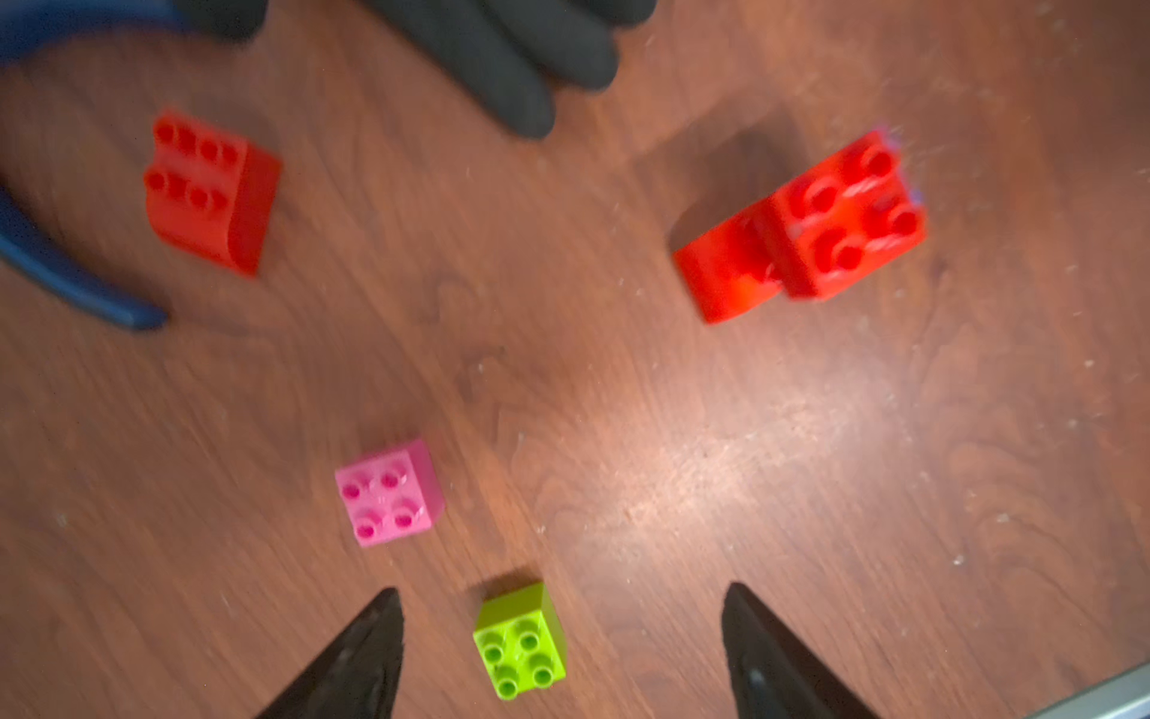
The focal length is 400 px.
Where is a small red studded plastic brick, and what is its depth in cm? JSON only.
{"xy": [209, 178], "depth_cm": 14.8}
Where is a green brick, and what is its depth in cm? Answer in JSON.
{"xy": [521, 640], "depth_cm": 17.0}
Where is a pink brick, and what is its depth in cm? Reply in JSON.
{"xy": [389, 488], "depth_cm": 16.0}
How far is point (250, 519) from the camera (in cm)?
19.0
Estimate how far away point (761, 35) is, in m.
0.158
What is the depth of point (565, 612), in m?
0.194
